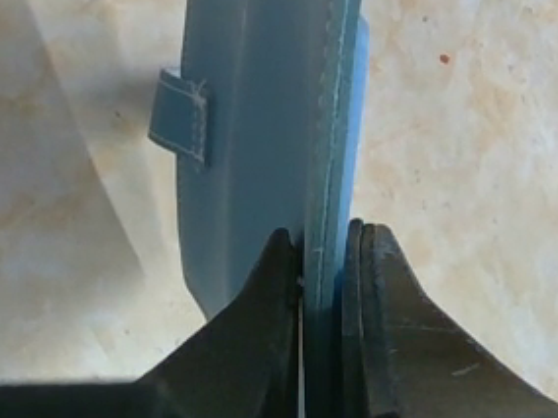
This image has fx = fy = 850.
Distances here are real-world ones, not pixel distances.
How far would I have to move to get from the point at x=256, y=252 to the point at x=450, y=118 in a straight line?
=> 26.1 centimetres
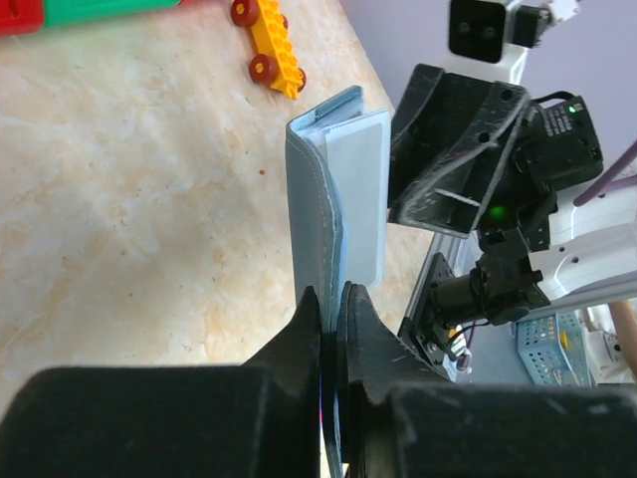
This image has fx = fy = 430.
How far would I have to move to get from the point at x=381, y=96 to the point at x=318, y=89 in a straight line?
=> 21.2 centimetres
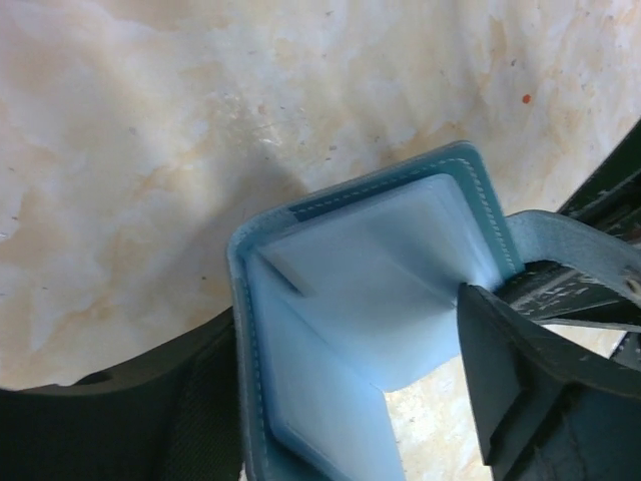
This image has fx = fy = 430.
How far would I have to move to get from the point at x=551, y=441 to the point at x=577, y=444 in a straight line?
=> 1.0 centimetres
